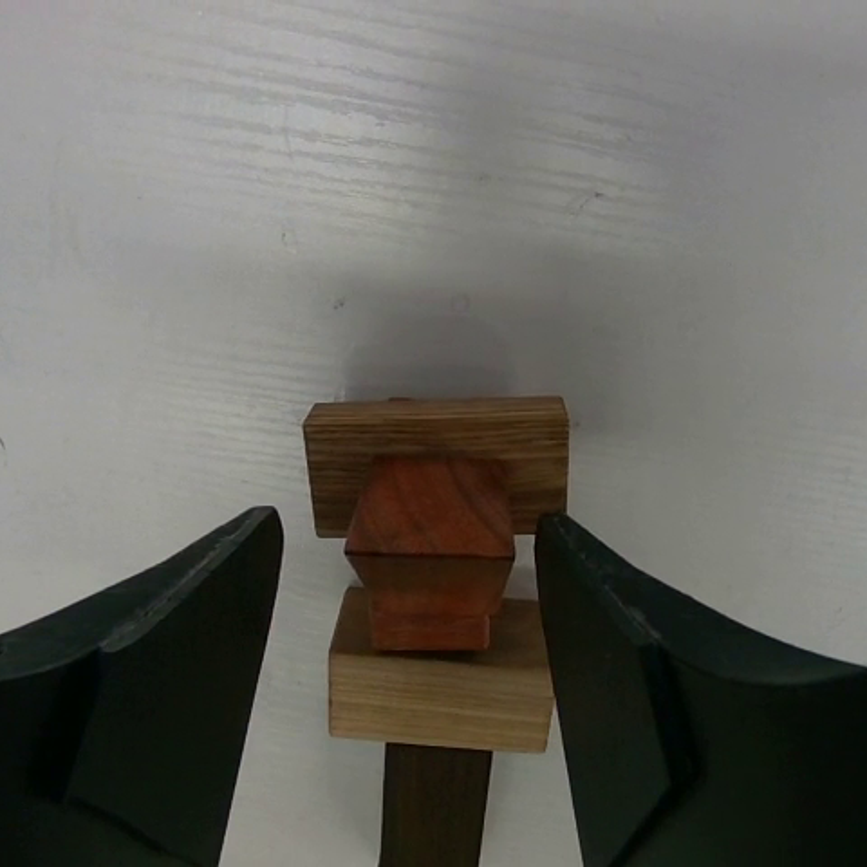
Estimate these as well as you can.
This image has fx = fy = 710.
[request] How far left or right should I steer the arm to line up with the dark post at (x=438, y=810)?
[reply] Right: 0.007 m.
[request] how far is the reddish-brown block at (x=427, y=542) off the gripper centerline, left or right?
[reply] Right: 0.004 m.
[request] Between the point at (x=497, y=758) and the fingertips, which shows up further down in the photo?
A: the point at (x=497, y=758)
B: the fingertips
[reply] A
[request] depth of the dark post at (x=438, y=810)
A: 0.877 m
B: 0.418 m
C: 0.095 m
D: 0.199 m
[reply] D
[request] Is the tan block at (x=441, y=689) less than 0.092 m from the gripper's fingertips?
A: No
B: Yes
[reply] B
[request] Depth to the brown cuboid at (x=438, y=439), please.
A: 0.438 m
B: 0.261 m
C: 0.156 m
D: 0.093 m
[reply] C
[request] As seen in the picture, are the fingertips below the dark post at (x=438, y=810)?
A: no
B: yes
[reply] A
